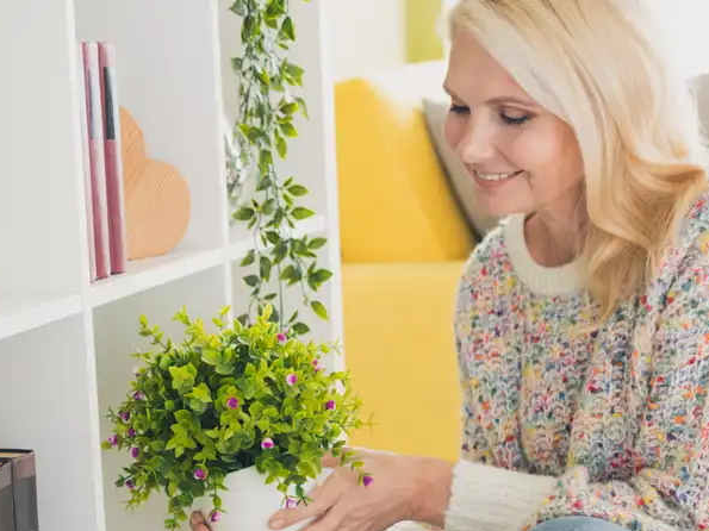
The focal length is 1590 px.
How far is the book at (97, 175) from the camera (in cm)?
150.6
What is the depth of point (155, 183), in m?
1.642
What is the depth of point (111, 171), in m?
1.539
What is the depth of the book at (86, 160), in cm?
149.4
